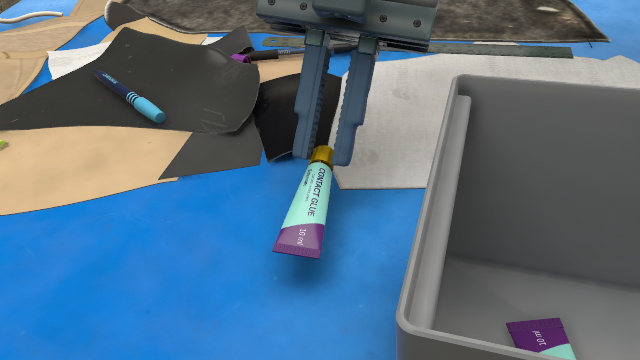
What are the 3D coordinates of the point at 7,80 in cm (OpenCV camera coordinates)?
(-33.0, -10.5, 55.4)

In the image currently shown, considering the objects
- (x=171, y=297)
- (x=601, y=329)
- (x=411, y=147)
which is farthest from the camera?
(x=411, y=147)

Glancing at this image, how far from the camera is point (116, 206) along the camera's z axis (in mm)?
384

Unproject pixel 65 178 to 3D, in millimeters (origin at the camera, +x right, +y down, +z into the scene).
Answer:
(-200, -1, 413)

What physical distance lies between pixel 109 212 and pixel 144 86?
0.610 ft

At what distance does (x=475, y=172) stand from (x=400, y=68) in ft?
0.88

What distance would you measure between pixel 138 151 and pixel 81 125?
0.08 m

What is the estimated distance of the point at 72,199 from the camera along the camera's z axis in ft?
1.29

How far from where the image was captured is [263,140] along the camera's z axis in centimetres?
43.5

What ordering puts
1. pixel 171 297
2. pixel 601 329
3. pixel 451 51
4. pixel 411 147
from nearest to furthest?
pixel 601 329
pixel 171 297
pixel 411 147
pixel 451 51

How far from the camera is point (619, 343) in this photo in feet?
0.88

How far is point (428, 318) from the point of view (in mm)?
153

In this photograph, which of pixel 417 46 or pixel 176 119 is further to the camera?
pixel 176 119

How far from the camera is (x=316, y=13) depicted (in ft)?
1.04

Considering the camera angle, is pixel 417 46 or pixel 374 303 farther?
pixel 417 46

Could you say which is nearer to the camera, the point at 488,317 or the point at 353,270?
the point at 488,317

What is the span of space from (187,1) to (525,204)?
574mm

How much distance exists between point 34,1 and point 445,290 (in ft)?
2.42

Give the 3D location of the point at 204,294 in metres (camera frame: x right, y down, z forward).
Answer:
(-0.069, 0.069, 0.315)

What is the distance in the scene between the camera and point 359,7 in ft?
0.99

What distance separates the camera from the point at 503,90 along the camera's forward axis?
0.808ft

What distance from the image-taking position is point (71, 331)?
0.30 meters

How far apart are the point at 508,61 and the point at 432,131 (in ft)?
0.49
